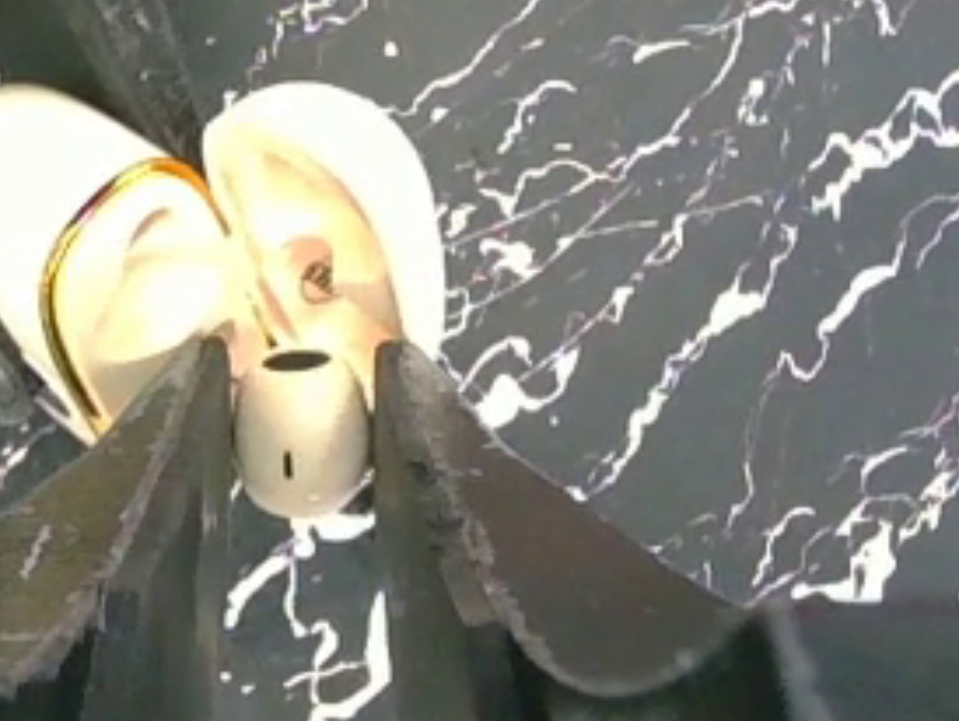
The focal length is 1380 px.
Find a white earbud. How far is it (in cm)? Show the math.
Location: (302, 414)
Opposite edges: (302, 351), (302, 516)
Apparent size = 516 − 351 = 165 px
Real size ≈ 1.8 cm
Depth = focal length × real size / apparent size = 1380 × 1.8 / 165 = 15.1 cm
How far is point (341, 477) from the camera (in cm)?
14.5
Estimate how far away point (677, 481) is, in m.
0.49
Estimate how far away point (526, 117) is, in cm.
46.8
